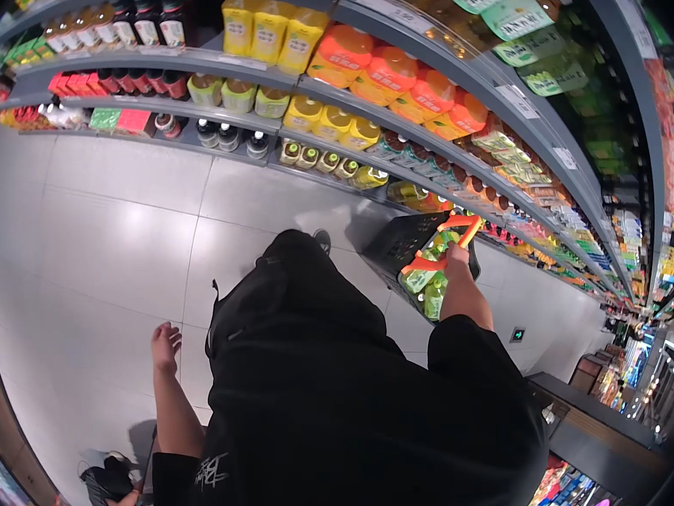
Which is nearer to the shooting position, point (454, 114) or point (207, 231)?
point (454, 114)

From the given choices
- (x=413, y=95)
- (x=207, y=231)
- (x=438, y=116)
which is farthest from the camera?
(x=207, y=231)

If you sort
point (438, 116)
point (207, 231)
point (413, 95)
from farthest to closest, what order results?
point (207, 231)
point (438, 116)
point (413, 95)

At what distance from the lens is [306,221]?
1.414m

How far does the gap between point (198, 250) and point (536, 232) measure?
73.53 inches

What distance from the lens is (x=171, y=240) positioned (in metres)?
1.225

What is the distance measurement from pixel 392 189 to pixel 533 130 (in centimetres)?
104.1

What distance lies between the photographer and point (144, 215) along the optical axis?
1.160 m

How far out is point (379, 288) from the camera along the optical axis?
5.768 ft

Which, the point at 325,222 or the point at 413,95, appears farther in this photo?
the point at 325,222

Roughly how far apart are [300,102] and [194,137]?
2.321 feet

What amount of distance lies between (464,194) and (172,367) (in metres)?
1.180

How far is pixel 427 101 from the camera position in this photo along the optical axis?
17.65 inches

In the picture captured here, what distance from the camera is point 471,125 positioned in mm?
476

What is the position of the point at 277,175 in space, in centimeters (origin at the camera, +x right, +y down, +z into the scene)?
(-30.1, -40.0, 129.9)

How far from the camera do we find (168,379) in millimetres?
452

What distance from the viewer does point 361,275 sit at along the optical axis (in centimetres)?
183.8

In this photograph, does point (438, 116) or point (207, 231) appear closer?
point (438, 116)

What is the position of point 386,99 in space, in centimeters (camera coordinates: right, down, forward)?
(10.7, -32.7, 49.2)

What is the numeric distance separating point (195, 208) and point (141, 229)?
1.209 feet

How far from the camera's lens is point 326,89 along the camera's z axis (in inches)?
19.74

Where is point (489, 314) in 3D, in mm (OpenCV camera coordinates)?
(272, 106, 405)

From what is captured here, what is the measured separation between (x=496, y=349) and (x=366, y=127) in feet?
2.371
